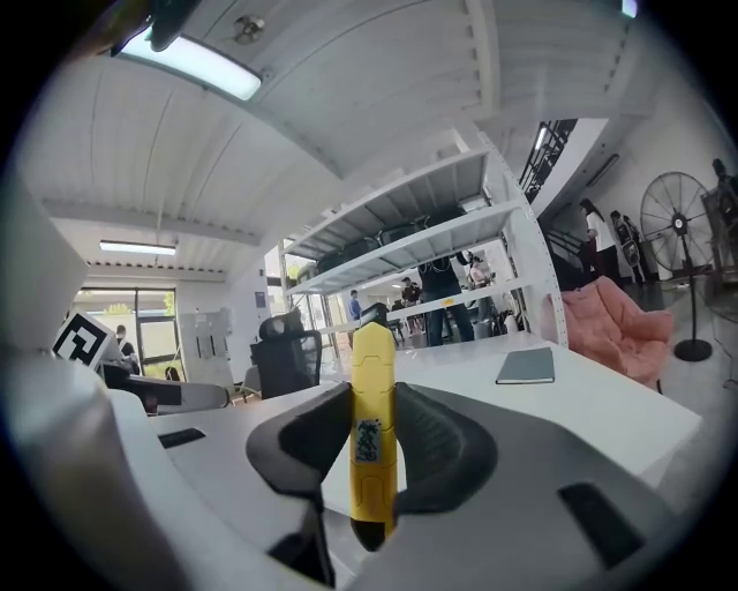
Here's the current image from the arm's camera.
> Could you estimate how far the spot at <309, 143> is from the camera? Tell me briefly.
Close to 1.59 meters.
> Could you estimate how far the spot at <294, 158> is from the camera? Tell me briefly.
Close to 1.70 meters.
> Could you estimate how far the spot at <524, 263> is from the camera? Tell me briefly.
Close to 1.17 meters.
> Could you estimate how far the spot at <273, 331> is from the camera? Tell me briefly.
Close to 1.10 meters.
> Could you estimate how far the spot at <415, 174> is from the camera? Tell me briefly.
Close to 1.10 meters.
